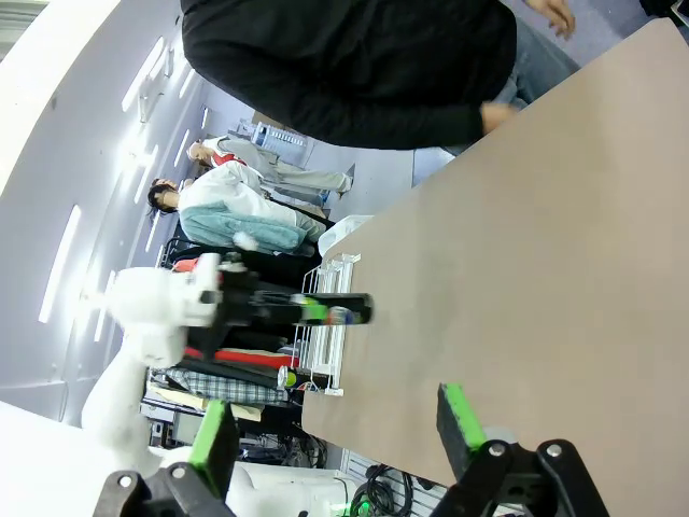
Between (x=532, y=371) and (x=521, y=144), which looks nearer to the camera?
(x=532, y=371)

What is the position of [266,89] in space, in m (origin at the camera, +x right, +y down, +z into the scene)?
(-0.136, -0.305, 0.619)

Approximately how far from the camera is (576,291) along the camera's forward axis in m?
0.427

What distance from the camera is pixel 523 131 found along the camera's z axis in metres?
0.578

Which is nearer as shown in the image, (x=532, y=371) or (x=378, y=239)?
(x=532, y=371)

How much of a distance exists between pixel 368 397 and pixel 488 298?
0.403 meters

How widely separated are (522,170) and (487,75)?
0.245 m

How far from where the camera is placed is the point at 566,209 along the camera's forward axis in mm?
468

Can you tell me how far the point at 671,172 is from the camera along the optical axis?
0.319m

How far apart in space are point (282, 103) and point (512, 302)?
19.51 inches

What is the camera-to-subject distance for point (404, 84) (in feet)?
2.116

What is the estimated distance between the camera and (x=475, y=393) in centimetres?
54.9

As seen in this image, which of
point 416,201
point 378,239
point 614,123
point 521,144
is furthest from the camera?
point 378,239

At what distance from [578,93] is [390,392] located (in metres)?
0.652

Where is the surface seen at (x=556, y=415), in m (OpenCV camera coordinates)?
(0.257, 0.182, 0.404)

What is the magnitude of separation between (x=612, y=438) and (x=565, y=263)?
232mm

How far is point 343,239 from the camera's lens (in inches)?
50.12

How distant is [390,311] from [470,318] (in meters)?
0.275

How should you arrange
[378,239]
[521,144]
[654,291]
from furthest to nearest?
[378,239] > [521,144] > [654,291]

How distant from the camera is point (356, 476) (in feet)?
3.122

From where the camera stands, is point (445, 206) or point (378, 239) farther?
point (378, 239)

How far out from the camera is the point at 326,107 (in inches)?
25.09

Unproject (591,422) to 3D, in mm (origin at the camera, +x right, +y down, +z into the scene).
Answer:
(278, 177, 354)
